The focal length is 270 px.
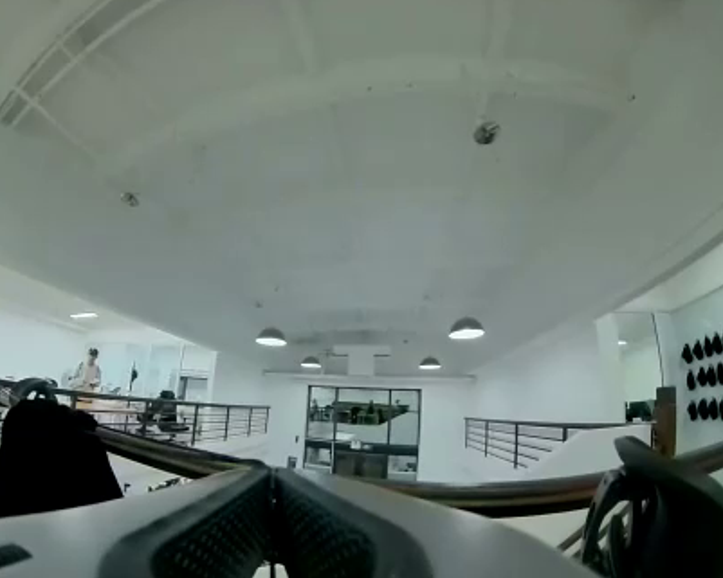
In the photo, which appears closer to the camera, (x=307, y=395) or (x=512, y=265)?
(x=512, y=265)

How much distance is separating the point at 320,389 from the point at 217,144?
6538mm

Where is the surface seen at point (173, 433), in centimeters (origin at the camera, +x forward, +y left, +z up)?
(371.4, 331.2, -261.8)

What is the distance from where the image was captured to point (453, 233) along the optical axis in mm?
3622

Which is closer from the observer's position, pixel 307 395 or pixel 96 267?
pixel 96 267

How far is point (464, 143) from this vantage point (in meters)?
2.565

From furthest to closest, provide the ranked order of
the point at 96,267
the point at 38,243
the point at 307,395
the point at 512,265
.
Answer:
1. the point at 307,395
2. the point at 512,265
3. the point at 96,267
4. the point at 38,243

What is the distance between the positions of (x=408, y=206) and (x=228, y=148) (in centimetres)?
203.5

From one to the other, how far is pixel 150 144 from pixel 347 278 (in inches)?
126.76

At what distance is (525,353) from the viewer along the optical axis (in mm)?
4719

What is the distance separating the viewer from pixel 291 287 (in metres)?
4.518

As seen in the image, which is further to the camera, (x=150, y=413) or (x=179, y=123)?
(x=150, y=413)

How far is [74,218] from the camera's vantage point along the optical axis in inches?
73.26

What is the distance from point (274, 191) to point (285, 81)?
1185 mm

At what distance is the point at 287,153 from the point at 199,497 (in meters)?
2.911

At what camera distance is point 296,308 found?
16.903 feet

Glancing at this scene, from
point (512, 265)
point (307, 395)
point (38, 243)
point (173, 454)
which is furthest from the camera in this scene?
point (307, 395)

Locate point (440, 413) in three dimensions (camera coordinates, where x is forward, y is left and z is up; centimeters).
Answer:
(669.9, -214.6, -306.5)

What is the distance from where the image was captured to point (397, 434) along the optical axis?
264.42 inches

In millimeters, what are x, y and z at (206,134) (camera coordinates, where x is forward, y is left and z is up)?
(2142, 1323, 1510)

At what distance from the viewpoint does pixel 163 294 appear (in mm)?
3260

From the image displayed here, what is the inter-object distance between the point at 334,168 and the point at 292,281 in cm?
215.1

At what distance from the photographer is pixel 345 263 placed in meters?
4.116
